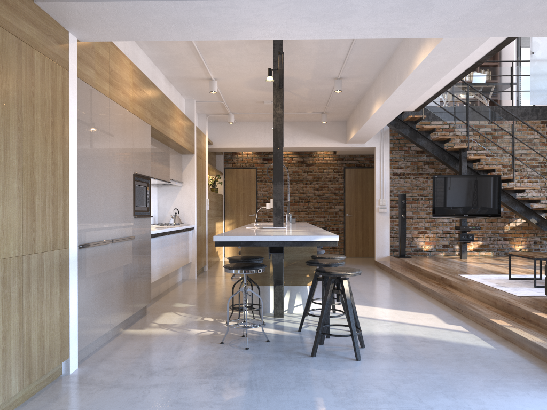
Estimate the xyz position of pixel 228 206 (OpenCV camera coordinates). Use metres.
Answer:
(-1.05, -0.13, 11.20)

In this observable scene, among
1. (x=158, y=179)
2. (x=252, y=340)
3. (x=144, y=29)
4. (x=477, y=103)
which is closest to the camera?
(x=144, y=29)

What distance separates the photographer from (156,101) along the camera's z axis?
525 centimetres

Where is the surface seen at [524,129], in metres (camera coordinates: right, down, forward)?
(4.95, -1.62, 9.33)

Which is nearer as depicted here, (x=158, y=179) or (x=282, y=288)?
(x=282, y=288)

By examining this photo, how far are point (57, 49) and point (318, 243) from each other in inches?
80.4

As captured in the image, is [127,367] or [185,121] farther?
[185,121]

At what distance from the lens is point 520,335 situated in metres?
3.68

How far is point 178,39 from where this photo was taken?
10.7ft

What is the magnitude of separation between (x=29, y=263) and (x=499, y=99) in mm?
9346

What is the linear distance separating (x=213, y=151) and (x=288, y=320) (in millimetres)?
6571

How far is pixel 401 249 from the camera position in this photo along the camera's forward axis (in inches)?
353

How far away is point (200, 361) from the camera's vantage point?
3.37 m

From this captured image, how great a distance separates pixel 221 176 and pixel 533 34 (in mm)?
8458

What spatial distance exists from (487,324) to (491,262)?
4.19 m

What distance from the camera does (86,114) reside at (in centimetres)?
338

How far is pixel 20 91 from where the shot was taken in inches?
99.6

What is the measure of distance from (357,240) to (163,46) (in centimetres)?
722

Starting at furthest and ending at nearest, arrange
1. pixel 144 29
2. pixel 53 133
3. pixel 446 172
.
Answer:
pixel 446 172 → pixel 144 29 → pixel 53 133

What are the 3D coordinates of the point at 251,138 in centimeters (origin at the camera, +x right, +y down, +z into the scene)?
(-44, -148, 944)

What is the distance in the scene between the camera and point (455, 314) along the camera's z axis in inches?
193

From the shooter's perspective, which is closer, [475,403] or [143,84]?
[475,403]

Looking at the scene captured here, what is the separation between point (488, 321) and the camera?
4248 mm
